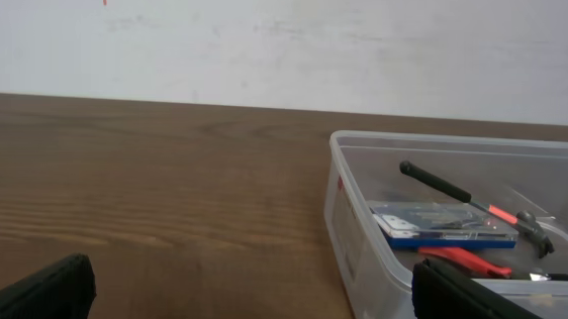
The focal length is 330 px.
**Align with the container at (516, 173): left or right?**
right

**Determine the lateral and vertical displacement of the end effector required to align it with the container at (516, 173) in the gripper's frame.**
right by 29.7 cm; down by 10.5 cm

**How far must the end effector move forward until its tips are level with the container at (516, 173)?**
25.4 cm

